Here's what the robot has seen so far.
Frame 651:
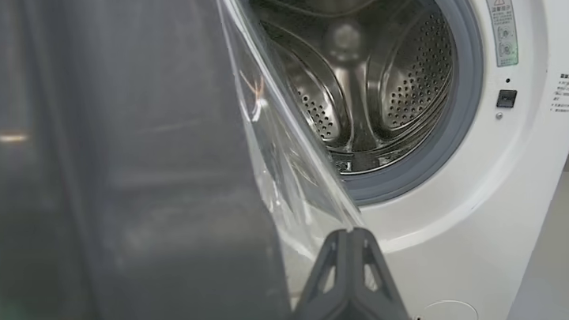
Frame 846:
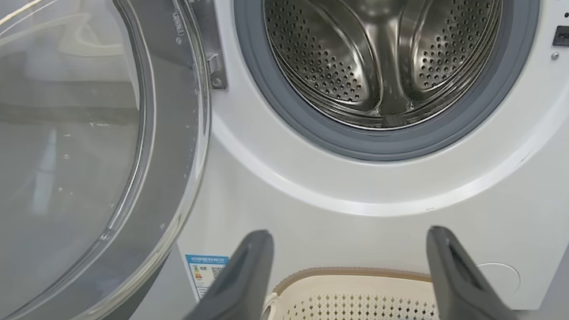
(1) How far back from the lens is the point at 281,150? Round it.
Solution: 0.51 m.
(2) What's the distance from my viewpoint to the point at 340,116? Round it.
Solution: 0.50 m.
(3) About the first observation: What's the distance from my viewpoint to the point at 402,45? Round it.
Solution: 0.71 m.
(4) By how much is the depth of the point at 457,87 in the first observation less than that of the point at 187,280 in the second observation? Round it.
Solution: 0.29 m.
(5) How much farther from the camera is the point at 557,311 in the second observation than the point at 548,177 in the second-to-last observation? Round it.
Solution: 0.13 m.
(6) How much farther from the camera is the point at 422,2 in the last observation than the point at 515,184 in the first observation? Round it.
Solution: 0.21 m.
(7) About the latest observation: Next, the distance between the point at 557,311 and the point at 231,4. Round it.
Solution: 0.68 m.
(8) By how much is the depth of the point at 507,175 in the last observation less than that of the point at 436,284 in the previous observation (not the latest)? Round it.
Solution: 0.10 m.
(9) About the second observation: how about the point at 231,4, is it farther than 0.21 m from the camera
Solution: Yes.
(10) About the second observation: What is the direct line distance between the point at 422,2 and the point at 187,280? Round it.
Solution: 0.64 m.
